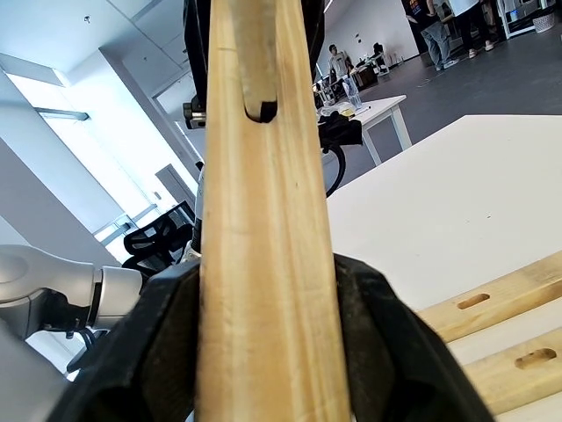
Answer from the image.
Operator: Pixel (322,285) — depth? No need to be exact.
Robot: 7 cm
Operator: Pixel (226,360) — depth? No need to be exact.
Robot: 7 cm
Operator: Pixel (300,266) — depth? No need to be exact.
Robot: 8 cm
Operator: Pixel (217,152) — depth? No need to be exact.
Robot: 8 cm
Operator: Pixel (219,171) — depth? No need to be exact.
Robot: 8 cm
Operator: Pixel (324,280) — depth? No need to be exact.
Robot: 7 cm
